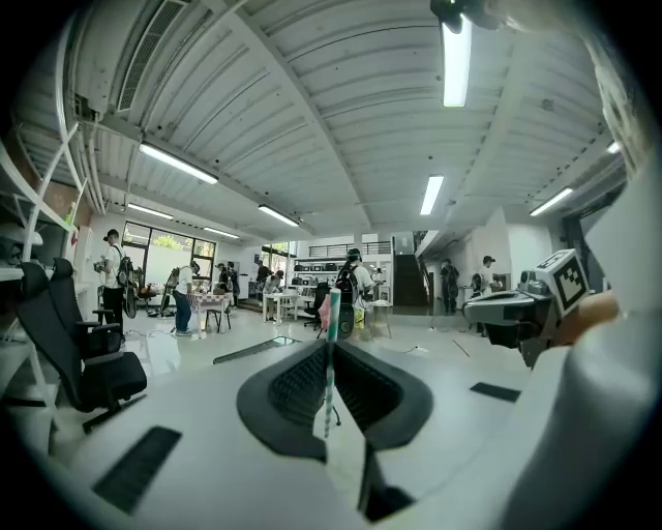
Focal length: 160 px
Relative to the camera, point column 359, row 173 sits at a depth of 2.36m.
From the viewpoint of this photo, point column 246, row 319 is 4.07m away.
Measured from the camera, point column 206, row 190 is 2.60m away.
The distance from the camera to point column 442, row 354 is 2.02m.
